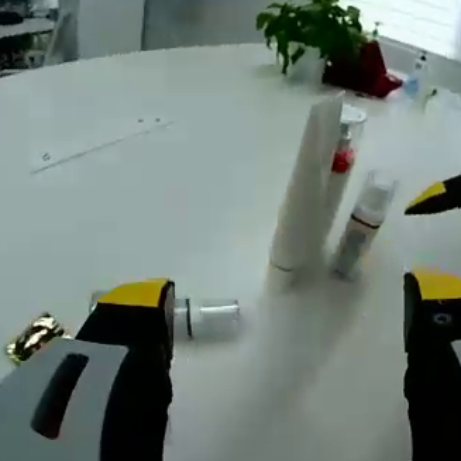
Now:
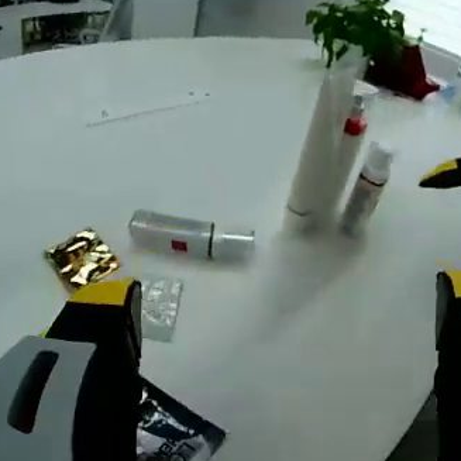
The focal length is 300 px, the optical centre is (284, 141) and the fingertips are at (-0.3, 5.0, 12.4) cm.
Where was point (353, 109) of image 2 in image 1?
[339, 140]
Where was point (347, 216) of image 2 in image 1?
[340, 258]
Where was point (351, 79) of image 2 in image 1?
[335, 107]
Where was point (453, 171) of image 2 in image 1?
[442, 195]
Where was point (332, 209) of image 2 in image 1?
[320, 252]
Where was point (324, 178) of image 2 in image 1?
[313, 225]
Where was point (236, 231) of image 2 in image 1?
[215, 303]
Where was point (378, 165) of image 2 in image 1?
[373, 205]
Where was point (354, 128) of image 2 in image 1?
[342, 164]
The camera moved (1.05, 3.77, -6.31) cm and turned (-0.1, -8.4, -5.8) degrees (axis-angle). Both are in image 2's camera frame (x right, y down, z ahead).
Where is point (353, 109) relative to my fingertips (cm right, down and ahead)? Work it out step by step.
Match in image 1: (339, 140)
Lens distortion: small
Corrected for the turn = (339, 140) rotated by (0.1, 8.4, 5.8) degrees = (386, 147)
Parallax in y = 147 - 109 = 38 px
Pixels from centre = 147 - 141 = 6 px
Depth = (focal length * move down - pixels from centre * move ahead) / parallax = (300 * 3.77 - 6 * (-6.31)) / 38 = (1131 - (-37.86)) / 38 = 1168.86 / 38 = 30.8 cm
Right of the camera: about 7.3 cm
Down from the camera: about -3.4 cm
From the fingertips = (right, down, depth) - fingertips = (7.3, -3.4, 30.8) - (-0.3, 5.0, 12.4) = (7.6, -8.4, 18.4) cm
Between the fingers? no
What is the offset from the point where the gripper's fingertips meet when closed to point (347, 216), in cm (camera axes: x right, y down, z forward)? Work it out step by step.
Match in image 1: (340, 258)
Lens distortion: too large to triangulate
Depth: about 33.6 cm
Right of the camera: about 7.4 cm
Down from the camera: about 8.7 cm
From the fingertips = (right, down, depth) - fingertips = (7.4, 8.7, 33.6) - (-0.3, 5.0, 12.4) = (7.7, 3.7, 21.2) cm
Between the fingers? no
